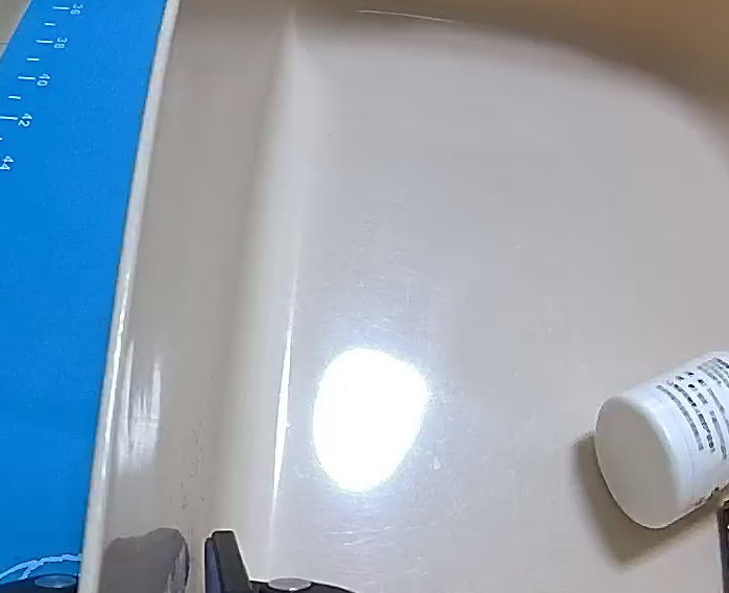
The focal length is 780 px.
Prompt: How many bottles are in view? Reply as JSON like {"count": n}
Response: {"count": 1}

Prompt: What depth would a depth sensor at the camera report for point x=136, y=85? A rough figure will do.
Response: about 26 cm

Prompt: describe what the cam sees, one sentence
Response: A white bottle with printed text lies on its side in a shiny beige tray next to a blue mat with ruler markings, with black gripper parts at the bottom edge.

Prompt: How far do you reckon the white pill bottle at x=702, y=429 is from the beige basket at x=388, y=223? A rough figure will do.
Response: about 11 cm

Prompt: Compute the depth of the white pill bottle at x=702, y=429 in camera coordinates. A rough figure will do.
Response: about 19 cm

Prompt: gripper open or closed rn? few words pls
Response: Looks open

